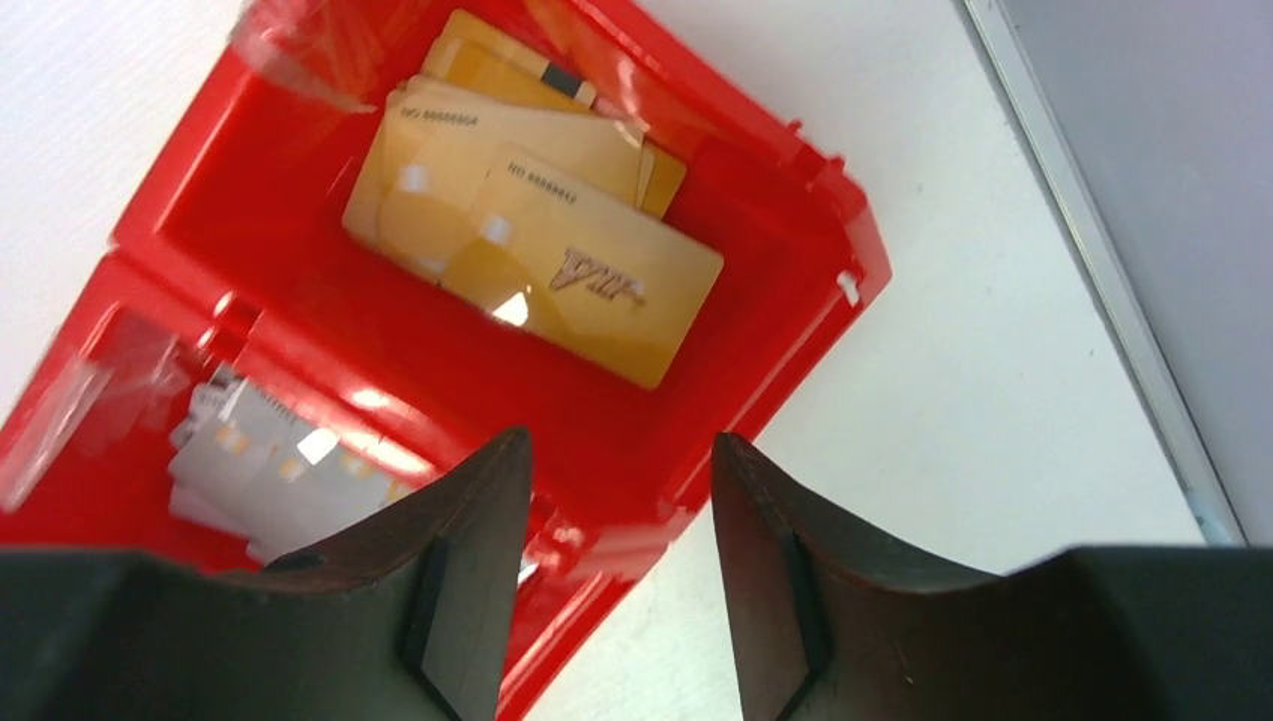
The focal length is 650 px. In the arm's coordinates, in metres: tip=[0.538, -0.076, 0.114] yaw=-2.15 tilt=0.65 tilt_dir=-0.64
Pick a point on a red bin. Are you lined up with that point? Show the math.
Red bin: at (781, 344)
Going straight down, the gripper lands at: (610, 360)
Error right in the picture ≈ 0.053 m
Error up in the picture ≈ 0.010 m
Picture right, in the arm's axes = (cos(yaw), sin(yaw)) = (cos(-2.15), sin(-2.15)) = (-0.547, -0.837)
Picture up, in the arm's axes = (-sin(yaw), cos(yaw)) = (0.837, -0.547)
Move = error right × picture right + error up × picture up = 0.053 × (-0.547, -0.837) + 0.010 × (0.837, -0.547) = (-0.021, -0.050) m
Goal = tip + move = (0.538, -0.076) + (-0.021, -0.050) = (0.517, -0.126) m
Length of the move = √((-0.021)² + (-0.050)²) = 0.054 m
Lined up (within 0.02 m)? 0.054 ≥ 0.02, so no
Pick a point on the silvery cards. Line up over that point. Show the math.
Silvery cards: at (257, 451)
Going straight down, the gripper lands at: (610, 360)
Error right in the picture ≈ -0.129 m
Error up in the picture ≈ -0.034 m
Picture right, in the arm's axes = (cos(yaw), sin(yaw)) = (cos(-2.15), sin(-2.15)) = (-0.547, -0.837)
Picture up, in the arm's axes = (-sin(yaw), cos(yaw)) = (0.837, -0.547)
Move = error right × picture right + error up × picture up = -0.129 × (-0.547, -0.837) + (-0.034) × (0.837, -0.547) = (0.042, 0.127) m
Goal = tip + move = (0.538, -0.076) + (0.042, 0.127) = (0.580, 0.051) m
Length of the move = √(0.042² + 0.127²) = 0.134 m
Lined up already (within 0.02 m)? 0.134 ≥ 0.02, so no
